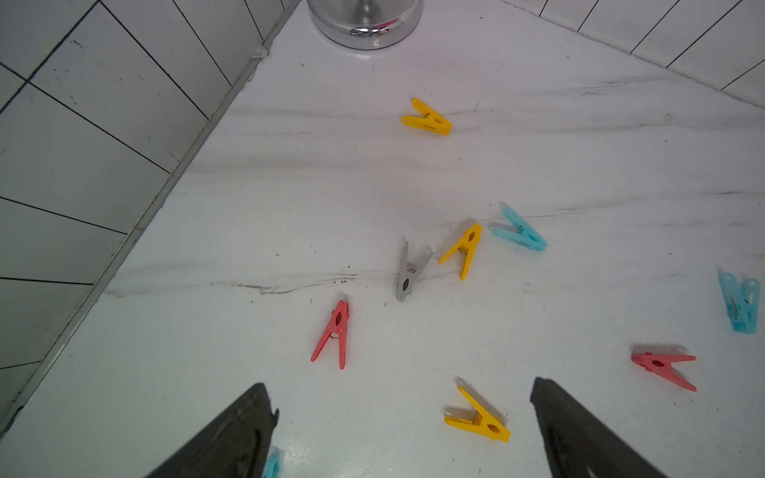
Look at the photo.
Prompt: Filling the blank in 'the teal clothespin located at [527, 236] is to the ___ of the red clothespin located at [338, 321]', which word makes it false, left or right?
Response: left

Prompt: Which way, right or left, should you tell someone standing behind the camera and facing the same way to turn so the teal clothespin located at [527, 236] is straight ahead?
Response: right

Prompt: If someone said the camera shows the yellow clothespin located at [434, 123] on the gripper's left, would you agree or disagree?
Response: disagree

